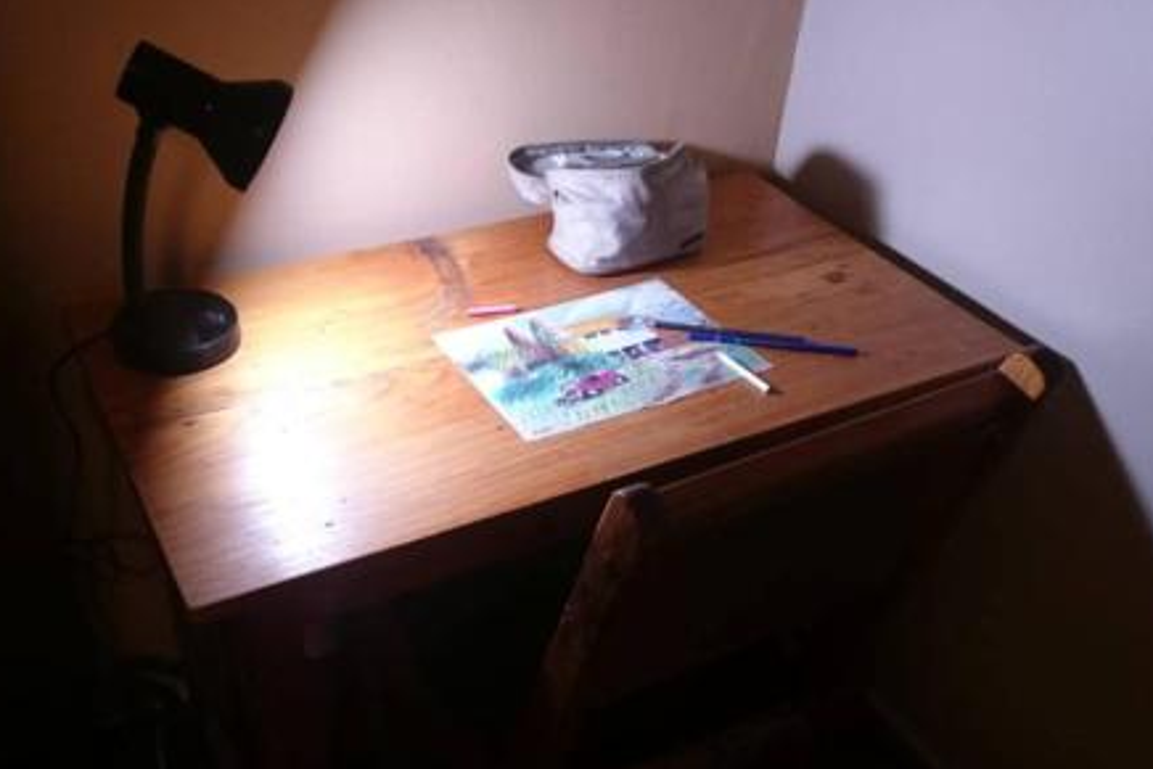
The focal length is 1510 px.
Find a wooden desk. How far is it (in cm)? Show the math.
Location: (435, 453)
Edges: (133, 476), (1022, 342)
Size in pixels = √((1022 − 133)² + (476 − 342)²) = 899 px
Physical size ≈ 88.8 cm
Depth = focal length × physical size / size in pixels = 1510 × 88.8 / 899 = 149.2 cm
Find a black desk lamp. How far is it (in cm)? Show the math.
Location: (236, 159)
Edges: (162, 373), (202, 72)
Size in pixels = √((202 − 162)² + (373 − 72)²) = 304 px
Physical size ≈ 28.2 cm
Depth = focal length × physical size / size in pixels = 1510 × 28.2 / 304 = 140.1 cm
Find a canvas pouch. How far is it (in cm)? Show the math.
Location: (614, 202)
Edges: (511, 178), (704, 218)
Size in pixels = √((704 − 511)² + (218 − 178)²) = 197 px
Physical size ≈ 22.3 cm
Depth = focal length × physical size / size in pixels = 1510 × 22.3 / 197 = 170.9 cm
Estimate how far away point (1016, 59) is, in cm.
163.2
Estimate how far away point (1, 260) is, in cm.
158.1
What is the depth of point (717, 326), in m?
1.649
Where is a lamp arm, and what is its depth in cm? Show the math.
Location: (136, 207)
Edges: (128, 302), (144, 120)
Size in pixels = √((144 − 128)² + (302 − 120)²) = 183 px
Physical size ≈ 17.4 cm
Depth = focal length × physical size / size in pixels = 1510 × 17.4 / 183 = 143.6 cm
